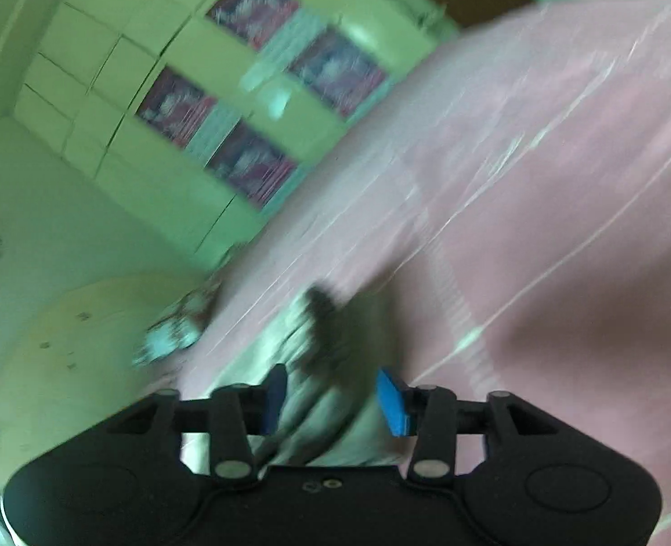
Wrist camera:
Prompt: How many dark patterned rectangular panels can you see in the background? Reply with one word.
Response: Four

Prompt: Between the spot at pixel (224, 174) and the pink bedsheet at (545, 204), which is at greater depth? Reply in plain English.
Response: It's the spot at pixel (224, 174).

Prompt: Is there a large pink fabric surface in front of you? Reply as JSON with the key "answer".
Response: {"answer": "yes"}

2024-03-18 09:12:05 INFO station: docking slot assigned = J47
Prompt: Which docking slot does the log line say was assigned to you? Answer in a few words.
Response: Slot J47

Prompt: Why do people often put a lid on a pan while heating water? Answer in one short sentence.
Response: A lid traps heat so the water boils faster.

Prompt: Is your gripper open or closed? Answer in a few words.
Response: It is open.

